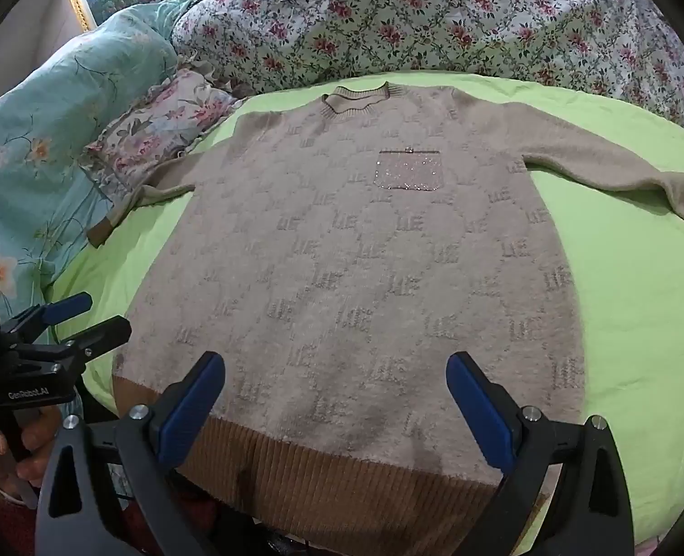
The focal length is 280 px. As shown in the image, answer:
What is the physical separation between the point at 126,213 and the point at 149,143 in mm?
176

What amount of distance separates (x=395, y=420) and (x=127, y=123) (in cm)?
77.5

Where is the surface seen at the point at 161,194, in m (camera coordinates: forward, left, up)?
(0.442, 0.349, 0.163)

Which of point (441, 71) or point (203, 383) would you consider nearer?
point (203, 383)

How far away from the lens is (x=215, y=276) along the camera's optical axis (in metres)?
0.28

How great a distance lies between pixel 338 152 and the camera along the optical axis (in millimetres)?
363

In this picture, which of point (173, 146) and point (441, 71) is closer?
point (441, 71)

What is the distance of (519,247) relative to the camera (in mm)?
203

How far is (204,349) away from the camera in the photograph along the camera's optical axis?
9.19 inches

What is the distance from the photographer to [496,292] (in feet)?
0.62

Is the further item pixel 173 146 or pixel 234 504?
pixel 173 146

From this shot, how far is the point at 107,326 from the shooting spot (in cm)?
12.9

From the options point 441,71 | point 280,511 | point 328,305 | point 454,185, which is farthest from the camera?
point 441,71

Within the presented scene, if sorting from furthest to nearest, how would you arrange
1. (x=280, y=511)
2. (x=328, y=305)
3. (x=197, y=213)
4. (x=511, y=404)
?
(x=197, y=213)
(x=328, y=305)
(x=280, y=511)
(x=511, y=404)

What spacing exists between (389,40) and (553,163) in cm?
40.9

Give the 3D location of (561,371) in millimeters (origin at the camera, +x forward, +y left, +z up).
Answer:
(131, -142, -60)

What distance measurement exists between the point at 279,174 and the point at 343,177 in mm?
103

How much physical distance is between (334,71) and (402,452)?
68.3 cm

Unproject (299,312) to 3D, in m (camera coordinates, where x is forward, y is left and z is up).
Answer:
(0.232, 0.036, -0.029)

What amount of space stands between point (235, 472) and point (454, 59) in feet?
2.29

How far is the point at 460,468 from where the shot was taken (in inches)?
5.05

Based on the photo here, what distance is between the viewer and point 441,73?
423 mm

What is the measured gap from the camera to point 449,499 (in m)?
0.12
